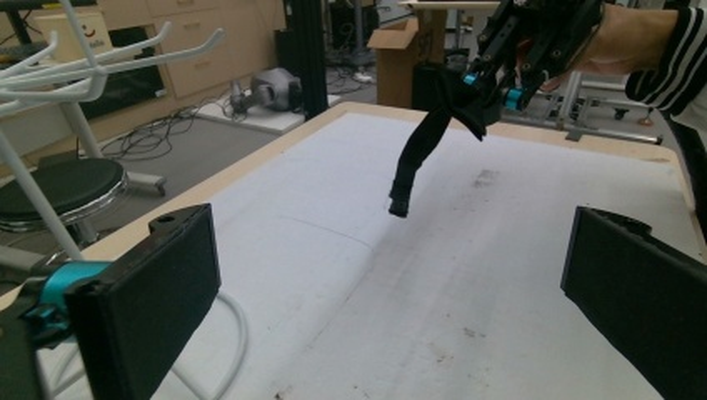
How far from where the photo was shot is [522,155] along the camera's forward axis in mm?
512

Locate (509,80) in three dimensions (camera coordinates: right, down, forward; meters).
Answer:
(0.119, -0.091, 0.277)

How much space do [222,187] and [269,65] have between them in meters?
3.165

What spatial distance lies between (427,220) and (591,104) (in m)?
2.410

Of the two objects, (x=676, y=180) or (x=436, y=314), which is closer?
(x=436, y=314)

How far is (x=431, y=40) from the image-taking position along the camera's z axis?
2331mm

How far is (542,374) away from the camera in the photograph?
0.809ft

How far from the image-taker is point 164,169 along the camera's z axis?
1963 mm

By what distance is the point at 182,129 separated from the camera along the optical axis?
243.3cm

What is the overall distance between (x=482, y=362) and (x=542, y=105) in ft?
8.126

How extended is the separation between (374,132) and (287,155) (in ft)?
0.501

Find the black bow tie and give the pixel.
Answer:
(426, 145)

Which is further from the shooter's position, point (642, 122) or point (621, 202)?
point (642, 122)

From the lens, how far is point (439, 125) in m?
0.265

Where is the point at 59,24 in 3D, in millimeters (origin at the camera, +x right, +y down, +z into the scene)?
(-965, -575, 1177)

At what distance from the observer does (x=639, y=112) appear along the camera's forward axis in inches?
87.65

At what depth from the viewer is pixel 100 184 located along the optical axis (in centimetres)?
97.5
